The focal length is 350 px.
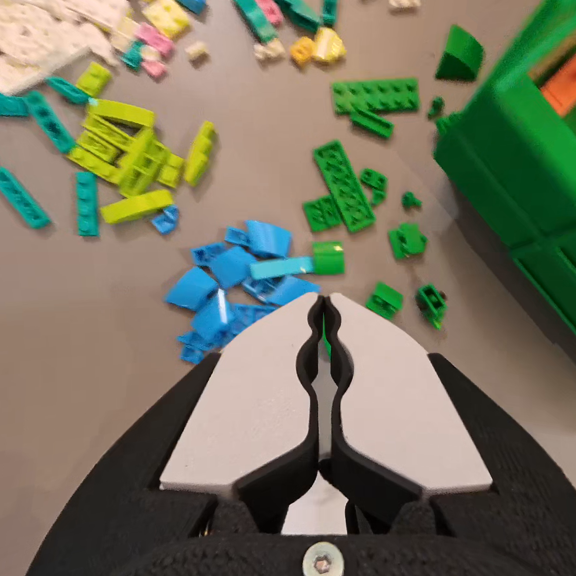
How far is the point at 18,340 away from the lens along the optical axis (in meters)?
0.19

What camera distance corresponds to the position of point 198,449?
2.76 inches

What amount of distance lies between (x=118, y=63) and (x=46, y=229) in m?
0.09

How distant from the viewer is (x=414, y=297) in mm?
191

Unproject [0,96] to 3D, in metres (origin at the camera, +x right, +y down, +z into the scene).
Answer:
(-0.136, -0.090, 0.200)

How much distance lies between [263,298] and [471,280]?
0.12 meters

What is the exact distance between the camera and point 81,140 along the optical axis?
0.20m

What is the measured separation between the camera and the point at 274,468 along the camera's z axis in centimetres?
6.5

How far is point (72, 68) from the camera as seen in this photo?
20.8cm

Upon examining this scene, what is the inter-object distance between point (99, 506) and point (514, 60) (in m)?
0.16

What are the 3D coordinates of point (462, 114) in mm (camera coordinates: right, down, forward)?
(70, -67, 140)

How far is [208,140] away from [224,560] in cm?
18.7

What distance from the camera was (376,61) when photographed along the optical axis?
0.21 metres

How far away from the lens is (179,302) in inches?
7.38

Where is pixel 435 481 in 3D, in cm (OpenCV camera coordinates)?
(2.7, 3.6, 5.9)

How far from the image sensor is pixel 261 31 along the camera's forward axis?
0.20 meters

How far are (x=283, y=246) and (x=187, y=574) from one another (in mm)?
156
